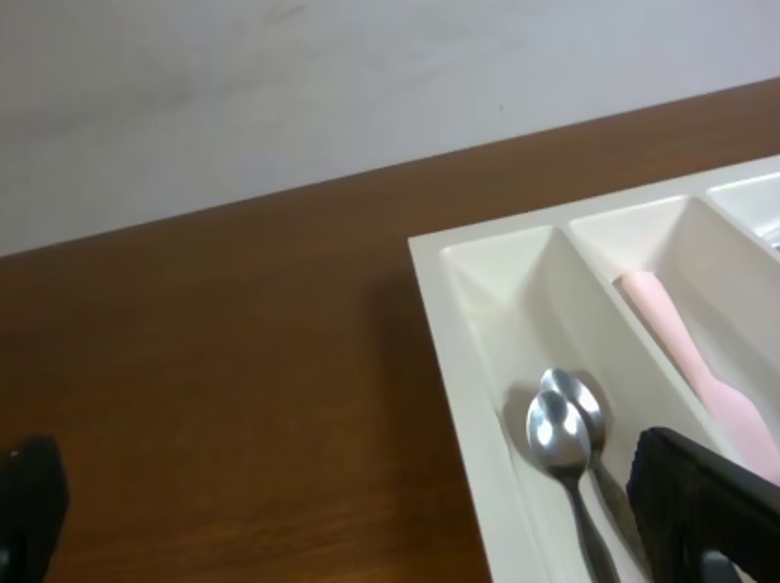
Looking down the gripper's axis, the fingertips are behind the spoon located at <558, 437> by 0.14 metres.
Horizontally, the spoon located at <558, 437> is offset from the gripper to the right.
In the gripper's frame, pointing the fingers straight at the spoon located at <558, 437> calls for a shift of 0.09 metres right and 0.12 metres down.
